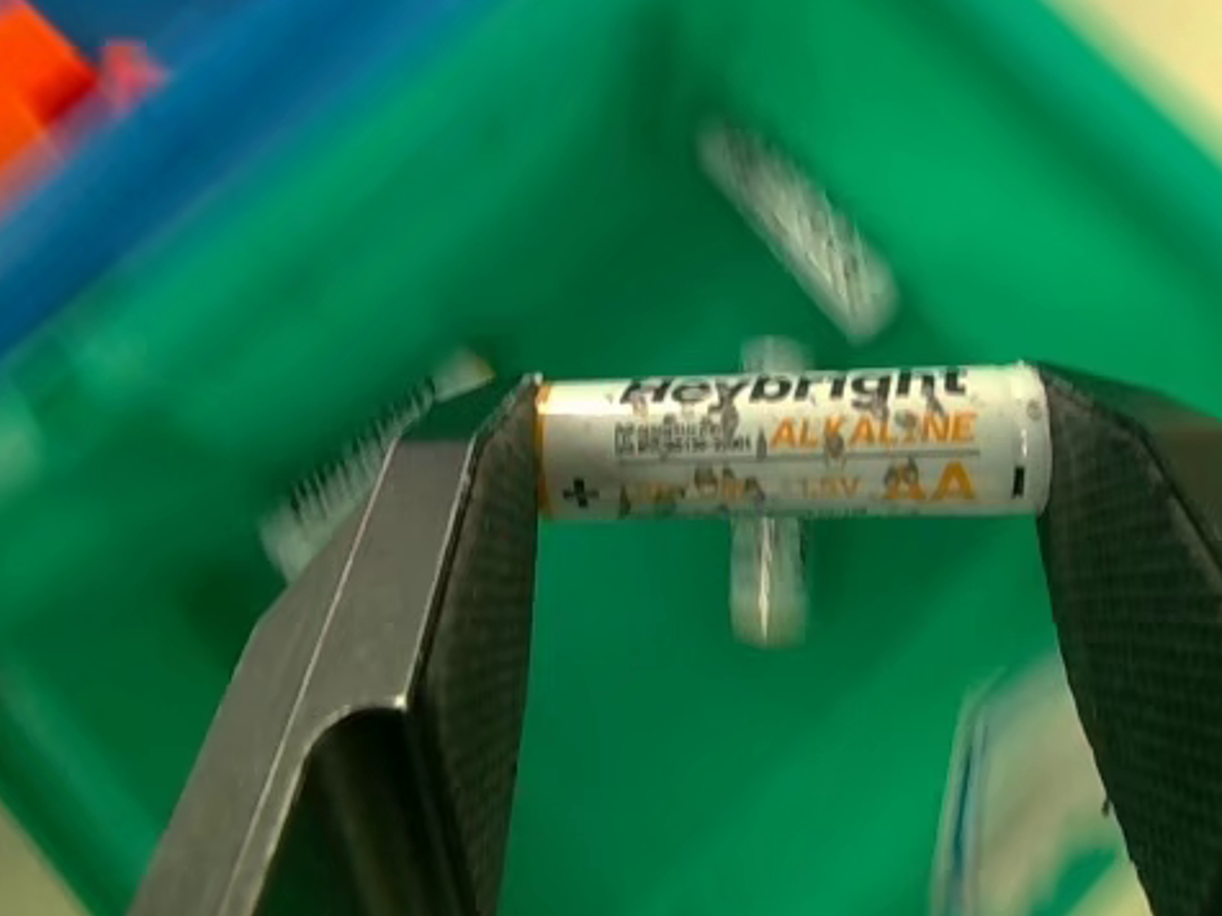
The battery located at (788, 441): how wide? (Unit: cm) 1.3
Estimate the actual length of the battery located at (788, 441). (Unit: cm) 4.6
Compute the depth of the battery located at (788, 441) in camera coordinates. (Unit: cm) 9.3
